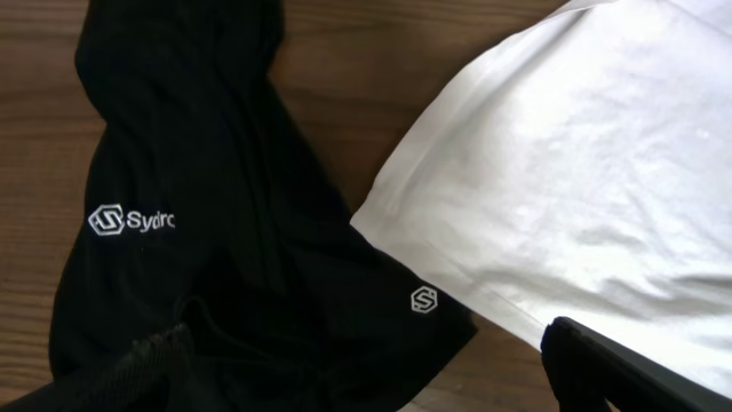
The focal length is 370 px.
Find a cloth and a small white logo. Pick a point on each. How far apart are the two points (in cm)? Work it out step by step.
Cloth: at (547, 201), depth ≈ 26.6 cm
Small white logo: at (108, 222), depth ≈ 25.3 cm
Difference across the image ≈ 30.8 cm
Depth difference = 26.6 - 25.3 = 1.3 cm
Straight-line distance = √(difference across the image² + depth difference²) = √(30.8² + 1.3²) = 30.8 cm
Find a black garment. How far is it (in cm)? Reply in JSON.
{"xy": [220, 247], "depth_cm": 24.4}
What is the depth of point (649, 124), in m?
0.273
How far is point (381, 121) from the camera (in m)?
0.279
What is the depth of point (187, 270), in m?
0.243
